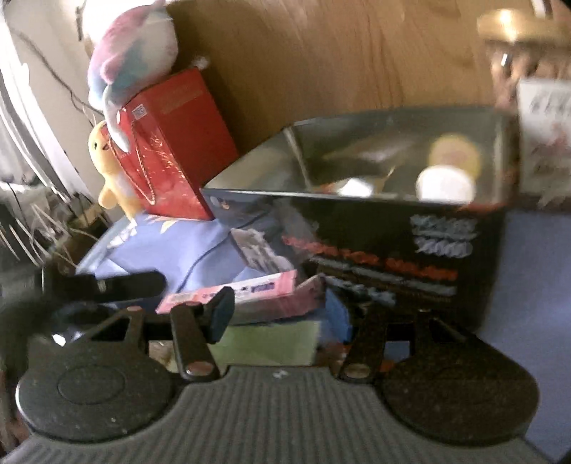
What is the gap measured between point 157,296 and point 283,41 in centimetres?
29.8

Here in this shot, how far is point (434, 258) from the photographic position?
0.095 metres

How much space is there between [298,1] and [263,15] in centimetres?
4.9

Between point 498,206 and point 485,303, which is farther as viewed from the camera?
point 485,303

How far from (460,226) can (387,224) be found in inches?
1.23

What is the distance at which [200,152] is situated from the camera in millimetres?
333

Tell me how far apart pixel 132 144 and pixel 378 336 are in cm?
36.2

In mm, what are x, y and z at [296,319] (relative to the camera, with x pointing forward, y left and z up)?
(166, -11, -58)

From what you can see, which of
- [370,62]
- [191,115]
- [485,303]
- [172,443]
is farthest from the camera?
[191,115]

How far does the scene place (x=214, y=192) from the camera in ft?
0.610

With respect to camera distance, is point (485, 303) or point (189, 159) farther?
point (189, 159)

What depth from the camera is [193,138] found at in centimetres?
32.2

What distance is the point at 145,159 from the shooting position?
34.4 cm

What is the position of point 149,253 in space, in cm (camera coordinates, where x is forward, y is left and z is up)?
(34.0, 18.1, -3.3)

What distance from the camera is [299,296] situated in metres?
0.155

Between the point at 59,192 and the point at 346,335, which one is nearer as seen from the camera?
the point at 346,335

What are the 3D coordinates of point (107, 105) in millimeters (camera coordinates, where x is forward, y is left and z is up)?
(257, 217, 157)

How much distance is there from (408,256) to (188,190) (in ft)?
0.989

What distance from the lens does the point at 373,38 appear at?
0.691ft

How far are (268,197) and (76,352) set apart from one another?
0.119 meters

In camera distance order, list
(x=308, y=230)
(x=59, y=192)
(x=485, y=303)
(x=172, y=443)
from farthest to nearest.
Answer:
(x=59, y=192)
(x=308, y=230)
(x=485, y=303)
(x=172, y=443)

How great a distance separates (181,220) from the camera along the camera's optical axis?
37.5cm

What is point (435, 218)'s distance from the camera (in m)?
0.084
